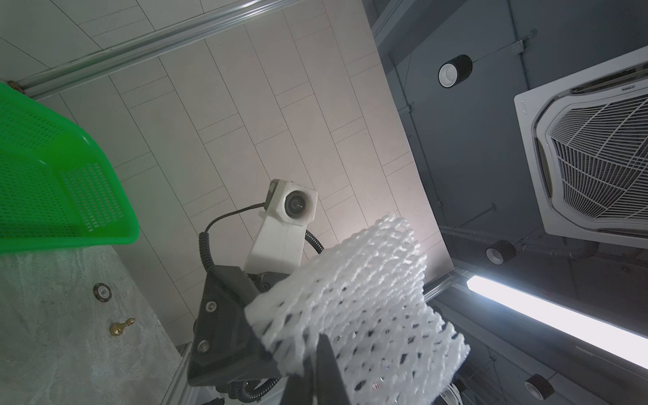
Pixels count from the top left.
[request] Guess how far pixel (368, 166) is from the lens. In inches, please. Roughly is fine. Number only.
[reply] 29
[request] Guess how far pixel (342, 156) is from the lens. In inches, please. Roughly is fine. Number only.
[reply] 28
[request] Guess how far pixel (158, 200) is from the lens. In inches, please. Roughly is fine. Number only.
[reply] 24
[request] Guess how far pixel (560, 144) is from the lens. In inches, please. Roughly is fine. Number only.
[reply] 47
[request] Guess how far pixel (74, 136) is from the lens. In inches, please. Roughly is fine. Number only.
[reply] 18
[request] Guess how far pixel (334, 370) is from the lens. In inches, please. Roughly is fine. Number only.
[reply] 3
